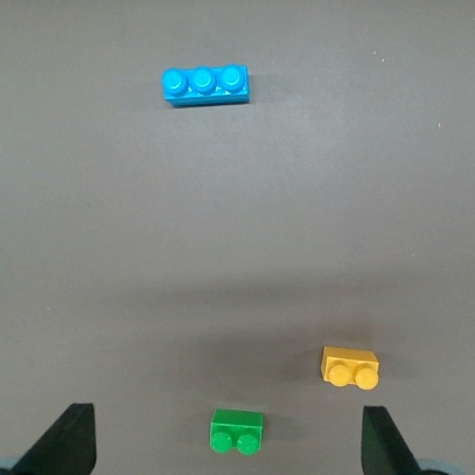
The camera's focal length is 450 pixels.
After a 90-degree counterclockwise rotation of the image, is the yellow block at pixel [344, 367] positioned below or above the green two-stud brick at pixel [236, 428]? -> above
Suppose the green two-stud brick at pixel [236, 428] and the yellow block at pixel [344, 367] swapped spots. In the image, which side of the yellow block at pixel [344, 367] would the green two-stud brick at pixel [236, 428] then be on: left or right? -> right
